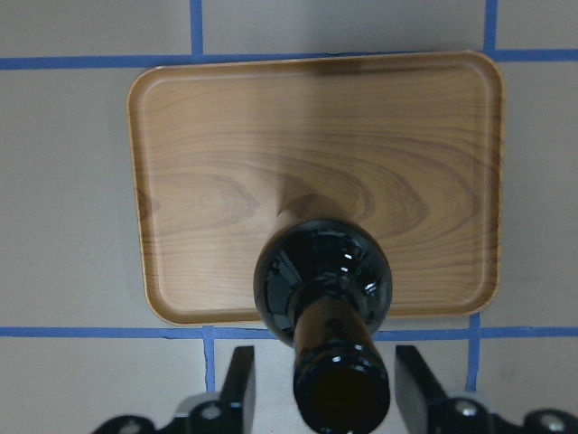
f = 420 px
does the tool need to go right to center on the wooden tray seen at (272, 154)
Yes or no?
No
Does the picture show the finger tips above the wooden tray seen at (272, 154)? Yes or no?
No
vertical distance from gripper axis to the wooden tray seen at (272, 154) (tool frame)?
9.1 cm up
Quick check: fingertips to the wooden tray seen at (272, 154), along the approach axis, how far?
20.9 cm
